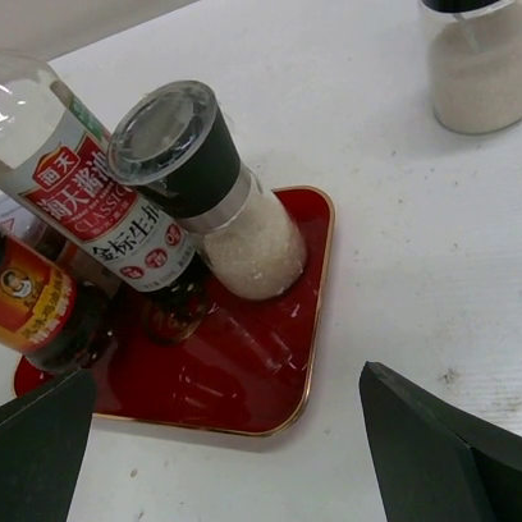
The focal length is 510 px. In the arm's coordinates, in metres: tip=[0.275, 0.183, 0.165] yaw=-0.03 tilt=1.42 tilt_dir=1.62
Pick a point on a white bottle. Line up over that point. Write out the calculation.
White bottle: at (485, 64)
Spot straight below the gripper: (360, 475)
Error right in the picture ~ 0.112 m
Error up in the picture ~ 0.194 m
Picture right, in the arm's axes = (cos(yaw), sin(yaw)) = (cos(-0.03), sin(-0.03)) = (1.000, -0.030)
Picture up, in the arm's axes = (-sin(yaw), cos(yaw)) = (0.030, 1.000)
Move = error right * picture right + error up * picture up = 0.112 * (1.000, -0.030) + 0.194 * (0.030, 1.000) = (0.118, 0.191) m
Goal = tip + move = (0.275, 0.183) + (0.118, 0.191) = (0.393, 0.374) m
Length of the move = sqrt(0.118**2 + 0.191**2) = 0.225 m
Lined up to begin with (within 0.02 m)? 0.225 >= 0.02, so no
